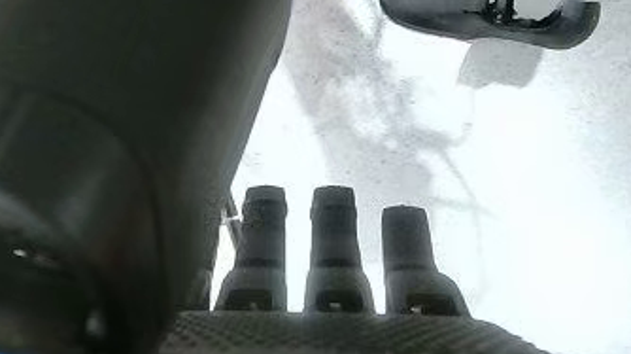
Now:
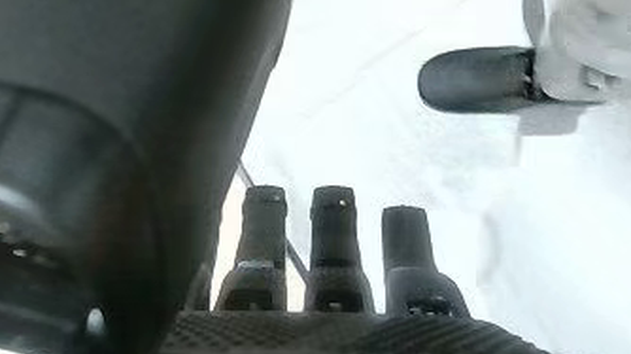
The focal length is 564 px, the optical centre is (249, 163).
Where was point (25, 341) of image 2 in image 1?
moved
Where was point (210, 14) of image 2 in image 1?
on the gripper
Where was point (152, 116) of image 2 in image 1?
on the gripper
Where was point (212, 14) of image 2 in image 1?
on the gripper
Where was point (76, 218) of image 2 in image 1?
on the gripper
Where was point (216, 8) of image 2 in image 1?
on the gripper
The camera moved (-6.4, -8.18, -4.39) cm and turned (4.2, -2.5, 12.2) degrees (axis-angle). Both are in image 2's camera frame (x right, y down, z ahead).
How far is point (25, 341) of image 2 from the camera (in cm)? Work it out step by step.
Match in image 1: it moved, so can't triangulate
Depth by eye ≈ 5.3 cm
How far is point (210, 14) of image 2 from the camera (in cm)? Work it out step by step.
Match in image 1: it moves with the camera, so can't triangulate
Depth by eye ≈ 6.1 cm
